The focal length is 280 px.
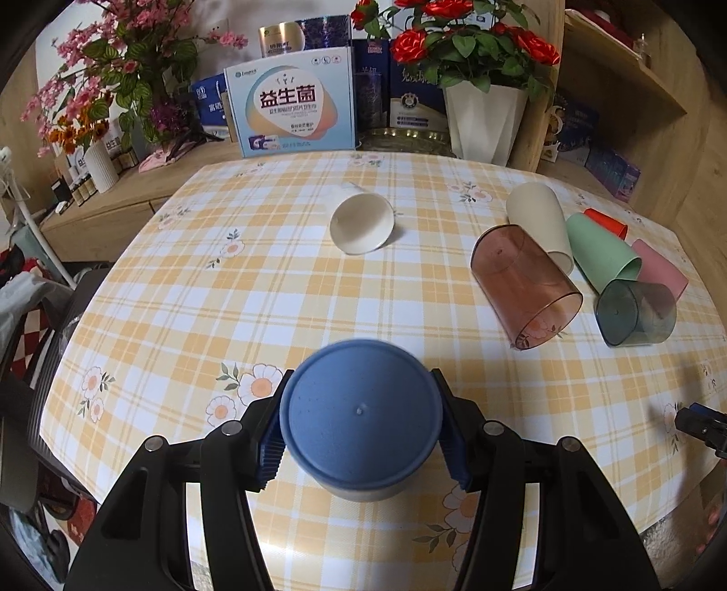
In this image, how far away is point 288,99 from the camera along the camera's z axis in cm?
45.0

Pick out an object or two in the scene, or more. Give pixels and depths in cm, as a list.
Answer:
- white paper cup [361,223]: 27.2 cm
- checked table [273,296]: 25.1 cm
- blue-grey cup [361,416]: 8.3 cm

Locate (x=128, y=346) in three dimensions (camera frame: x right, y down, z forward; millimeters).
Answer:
(-242, 46, 213)

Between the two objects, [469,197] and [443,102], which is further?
[443,102]

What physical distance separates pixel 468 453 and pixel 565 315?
188mm

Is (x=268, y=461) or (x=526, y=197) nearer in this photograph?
(x=268, y=461)

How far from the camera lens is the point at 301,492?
14.8 cm

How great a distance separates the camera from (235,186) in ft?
1.320

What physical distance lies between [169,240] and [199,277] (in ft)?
0.394

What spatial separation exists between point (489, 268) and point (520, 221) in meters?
0.095

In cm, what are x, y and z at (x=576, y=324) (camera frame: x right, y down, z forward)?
(21.6, 2.3, 22.0)

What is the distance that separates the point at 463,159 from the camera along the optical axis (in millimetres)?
489

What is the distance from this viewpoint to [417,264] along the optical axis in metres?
0.272

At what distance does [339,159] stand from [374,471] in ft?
1.564

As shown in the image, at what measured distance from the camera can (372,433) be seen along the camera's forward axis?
0.260ft

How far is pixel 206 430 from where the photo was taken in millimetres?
170

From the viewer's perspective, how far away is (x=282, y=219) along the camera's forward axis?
1.076ft

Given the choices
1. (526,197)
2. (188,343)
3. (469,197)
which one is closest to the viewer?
(188,343)
